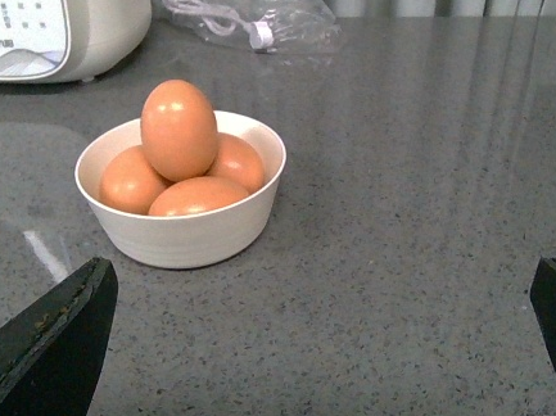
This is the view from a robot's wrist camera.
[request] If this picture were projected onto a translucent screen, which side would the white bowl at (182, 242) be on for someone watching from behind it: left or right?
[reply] right
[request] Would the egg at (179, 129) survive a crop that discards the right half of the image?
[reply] yes
